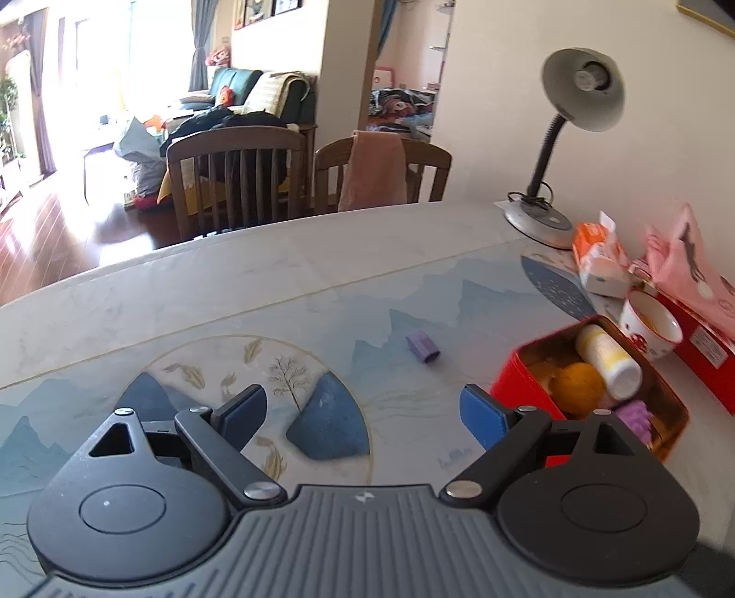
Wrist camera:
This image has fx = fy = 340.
### For this image, determine the depth of point (595,58).
about 303 mm

### Which one is more distant from the lens: the orange packet at (597,257) or the red tin box at (519,387)?
the orange packet

### For this image, determine the depth of the small purple block at (424,349).
about 343 mm

